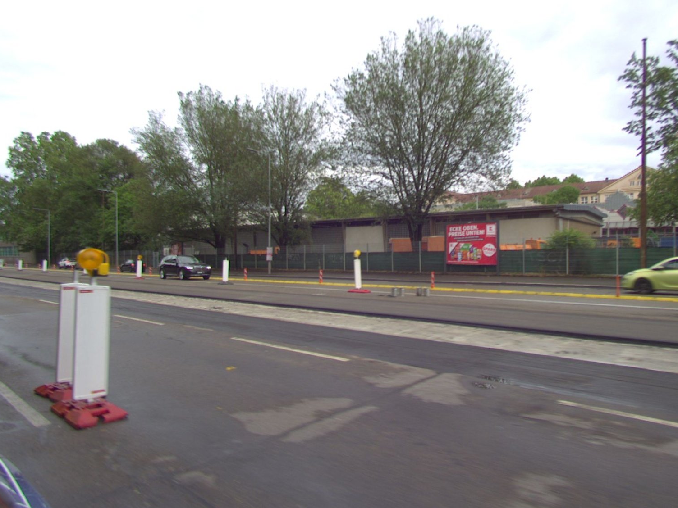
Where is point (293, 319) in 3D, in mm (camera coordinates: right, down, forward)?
(-1186, 1704, 12101)

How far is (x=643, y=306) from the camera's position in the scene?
12361 millimetres

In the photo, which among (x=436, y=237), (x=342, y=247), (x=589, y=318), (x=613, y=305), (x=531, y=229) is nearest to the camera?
(x=589, y=318)

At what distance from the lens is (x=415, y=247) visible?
3274 centimetres

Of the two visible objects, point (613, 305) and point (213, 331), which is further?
point (613, 305)

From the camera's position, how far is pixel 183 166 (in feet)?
150

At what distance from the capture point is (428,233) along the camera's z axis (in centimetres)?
4386

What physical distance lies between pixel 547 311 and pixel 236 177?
3778cm

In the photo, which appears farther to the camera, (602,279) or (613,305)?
(602,279)

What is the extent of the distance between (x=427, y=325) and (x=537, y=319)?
2.45 metres

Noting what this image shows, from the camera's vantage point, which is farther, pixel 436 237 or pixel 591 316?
pixel 436 237

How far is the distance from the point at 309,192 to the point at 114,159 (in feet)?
180

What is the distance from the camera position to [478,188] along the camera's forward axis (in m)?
29.3

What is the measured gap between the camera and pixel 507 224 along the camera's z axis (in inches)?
1497

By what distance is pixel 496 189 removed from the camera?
30288 mm

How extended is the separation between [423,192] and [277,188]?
53.8ft

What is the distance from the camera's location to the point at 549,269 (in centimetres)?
2516

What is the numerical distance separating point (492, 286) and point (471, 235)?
5070mm

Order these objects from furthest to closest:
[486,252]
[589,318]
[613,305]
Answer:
[486,252], [613,305], [589,318]

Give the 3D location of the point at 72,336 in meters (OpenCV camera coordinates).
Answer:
(-5.88, 1.77, 10.35)

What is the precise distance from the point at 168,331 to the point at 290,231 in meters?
29.5

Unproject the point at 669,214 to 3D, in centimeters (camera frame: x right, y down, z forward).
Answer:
(4045, -477, 5268)

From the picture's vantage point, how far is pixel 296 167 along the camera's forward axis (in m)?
38.2
